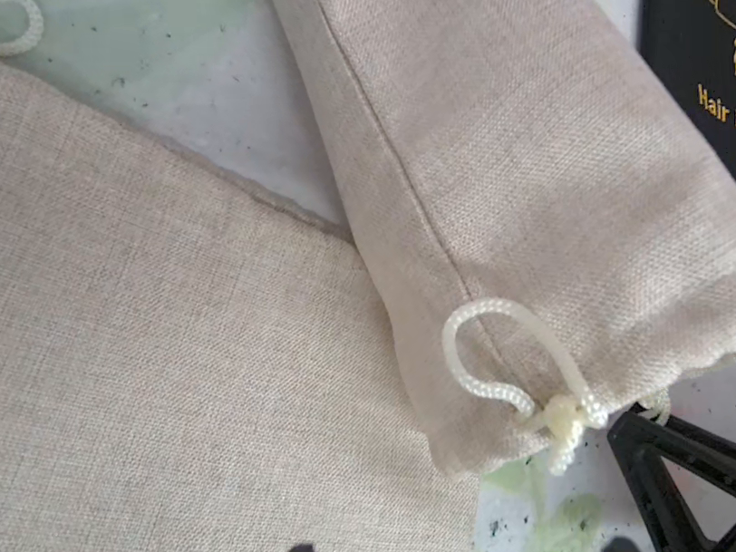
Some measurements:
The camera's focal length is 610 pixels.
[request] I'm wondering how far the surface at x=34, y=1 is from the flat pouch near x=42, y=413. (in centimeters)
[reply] 11.6 centimeters.
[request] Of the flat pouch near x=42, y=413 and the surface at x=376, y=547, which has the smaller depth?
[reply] The flat pouch near x=42, y=413.
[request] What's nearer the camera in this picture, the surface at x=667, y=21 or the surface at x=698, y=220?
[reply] The surface at x=698, y=220.
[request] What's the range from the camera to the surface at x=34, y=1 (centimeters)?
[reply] 20.2 centimeters.
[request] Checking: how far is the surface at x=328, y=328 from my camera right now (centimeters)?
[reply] 22.6 centimeters.
